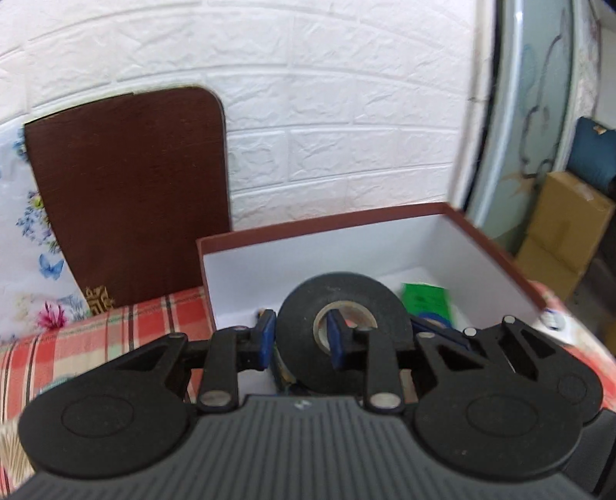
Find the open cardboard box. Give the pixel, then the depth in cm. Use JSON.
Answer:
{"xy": [475, 275], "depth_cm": 29.1}

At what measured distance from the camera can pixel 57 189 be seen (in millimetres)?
210

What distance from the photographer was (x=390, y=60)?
34.0 centimetres

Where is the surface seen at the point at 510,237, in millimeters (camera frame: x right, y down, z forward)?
(849, -44, 932)

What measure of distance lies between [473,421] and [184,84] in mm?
329

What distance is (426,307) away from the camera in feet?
1.006

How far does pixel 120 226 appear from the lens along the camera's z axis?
0.267 m

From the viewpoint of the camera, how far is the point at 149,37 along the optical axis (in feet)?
0.655

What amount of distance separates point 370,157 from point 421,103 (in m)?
0.141

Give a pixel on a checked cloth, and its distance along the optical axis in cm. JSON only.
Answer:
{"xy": [169, 319], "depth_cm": 29.6}

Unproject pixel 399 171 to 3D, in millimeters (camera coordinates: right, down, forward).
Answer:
(174, -135, 468)

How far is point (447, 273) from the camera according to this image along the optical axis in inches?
13.15

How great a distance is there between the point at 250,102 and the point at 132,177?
0.155 m

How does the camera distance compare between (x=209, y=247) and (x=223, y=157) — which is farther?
(x=223, y=157)

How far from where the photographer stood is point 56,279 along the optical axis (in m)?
0.248

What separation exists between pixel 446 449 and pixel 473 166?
677mm

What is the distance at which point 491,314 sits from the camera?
0.882 ft

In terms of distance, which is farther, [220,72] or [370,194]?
[370,194]

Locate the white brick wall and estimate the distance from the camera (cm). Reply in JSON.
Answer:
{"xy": [346, 115], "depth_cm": 36.3}

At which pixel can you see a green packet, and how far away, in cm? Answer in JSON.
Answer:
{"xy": [426, 300], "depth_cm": 31.5}

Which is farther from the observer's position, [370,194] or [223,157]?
[370,194]
